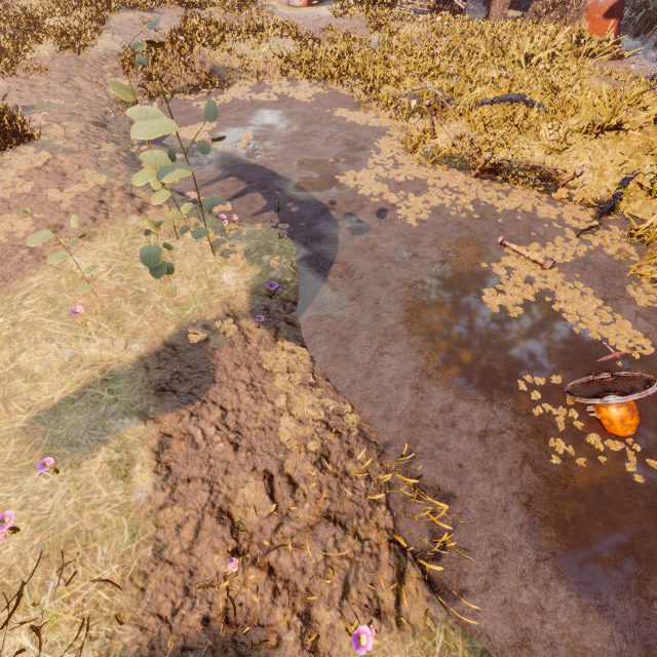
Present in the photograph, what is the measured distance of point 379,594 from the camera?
329cm

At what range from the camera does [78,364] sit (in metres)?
4.34

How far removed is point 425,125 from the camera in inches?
379

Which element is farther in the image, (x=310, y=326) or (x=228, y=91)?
(x=228, y=91)

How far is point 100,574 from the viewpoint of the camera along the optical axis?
3.11 metres

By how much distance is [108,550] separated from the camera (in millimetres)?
3209

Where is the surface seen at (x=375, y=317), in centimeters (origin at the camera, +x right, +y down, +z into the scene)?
(81, -19, 567)

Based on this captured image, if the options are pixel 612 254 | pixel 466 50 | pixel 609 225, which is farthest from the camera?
pixel 466 50

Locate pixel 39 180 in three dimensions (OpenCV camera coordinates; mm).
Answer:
(-5979, -3069, 6797)

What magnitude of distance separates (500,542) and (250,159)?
9374 millimetres

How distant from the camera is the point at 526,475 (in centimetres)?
423

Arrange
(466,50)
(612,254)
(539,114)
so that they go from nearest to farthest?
(612,254)
(539,114)
(466,50)

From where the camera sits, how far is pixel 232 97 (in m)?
11.1

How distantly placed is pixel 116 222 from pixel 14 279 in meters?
1.87

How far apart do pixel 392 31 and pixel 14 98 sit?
14.9 metres

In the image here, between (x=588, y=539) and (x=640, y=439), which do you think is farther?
(x=640, y=439)

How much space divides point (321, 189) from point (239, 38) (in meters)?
10.0

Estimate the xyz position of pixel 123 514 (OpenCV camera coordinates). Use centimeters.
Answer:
(-212, 193, 340)

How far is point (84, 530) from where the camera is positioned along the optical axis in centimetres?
324

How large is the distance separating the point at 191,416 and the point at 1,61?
47.4ft

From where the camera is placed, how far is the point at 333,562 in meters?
3.37

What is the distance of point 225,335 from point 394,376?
270cm

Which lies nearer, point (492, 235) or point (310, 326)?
point (310, 326)
